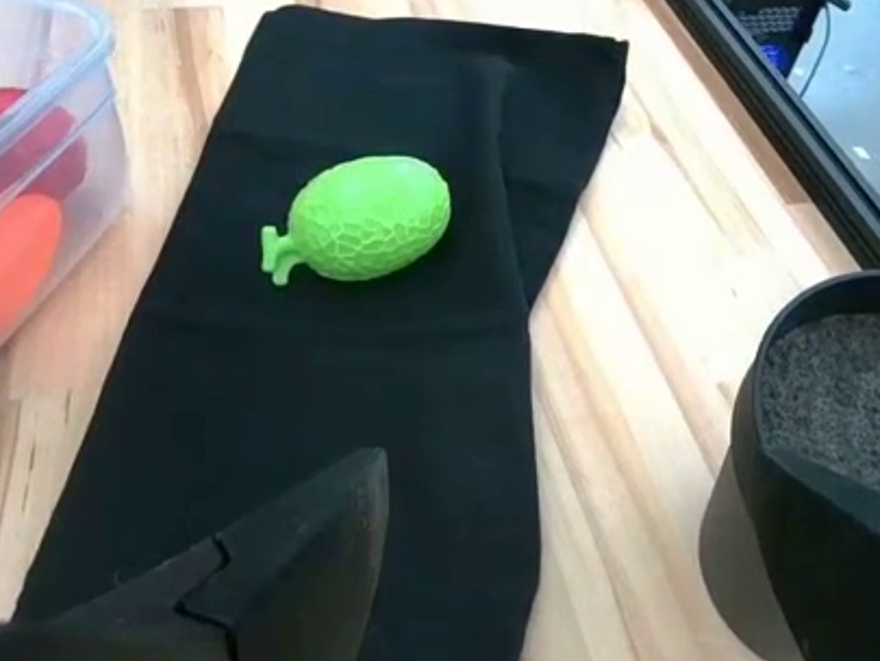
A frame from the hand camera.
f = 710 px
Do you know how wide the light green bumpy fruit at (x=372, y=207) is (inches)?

2.6 in

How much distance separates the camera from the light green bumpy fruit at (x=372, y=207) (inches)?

11.3 in

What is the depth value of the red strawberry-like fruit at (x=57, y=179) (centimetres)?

26.7 cm

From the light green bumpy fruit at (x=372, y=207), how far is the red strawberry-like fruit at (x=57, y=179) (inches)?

4.7 in

